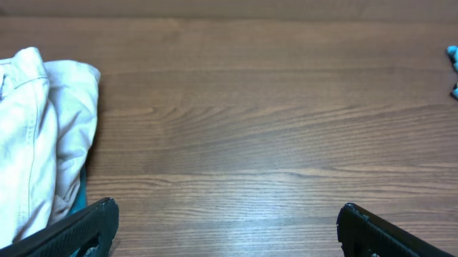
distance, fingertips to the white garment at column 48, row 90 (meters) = 0.32
